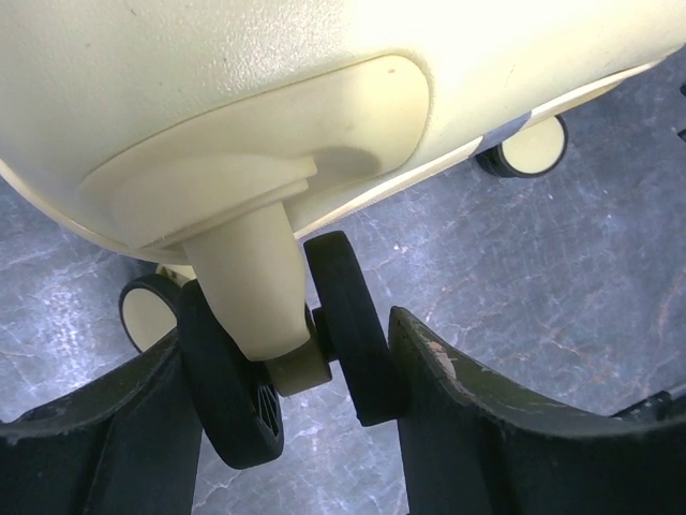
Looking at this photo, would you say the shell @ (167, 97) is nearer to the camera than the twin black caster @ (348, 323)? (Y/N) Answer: Y.
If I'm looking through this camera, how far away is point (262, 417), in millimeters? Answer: 115mm.
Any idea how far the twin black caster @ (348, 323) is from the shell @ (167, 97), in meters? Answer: 0.064m.
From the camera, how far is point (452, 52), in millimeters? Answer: 96mm.
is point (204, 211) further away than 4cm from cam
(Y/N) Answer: Y.
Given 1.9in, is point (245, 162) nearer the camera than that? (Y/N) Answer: N.
